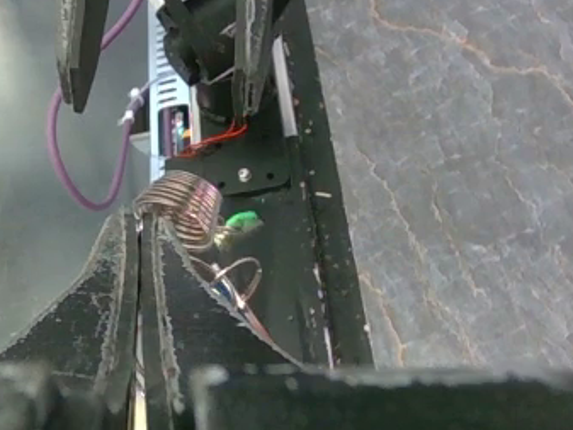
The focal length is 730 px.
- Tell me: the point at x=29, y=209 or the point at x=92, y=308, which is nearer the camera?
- the point at x=92, y=308
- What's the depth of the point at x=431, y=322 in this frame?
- 52.8 cm
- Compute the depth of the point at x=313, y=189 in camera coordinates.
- 60.0 cm
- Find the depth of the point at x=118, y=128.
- 65.6 cm
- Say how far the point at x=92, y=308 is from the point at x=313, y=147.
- 52.9 cm
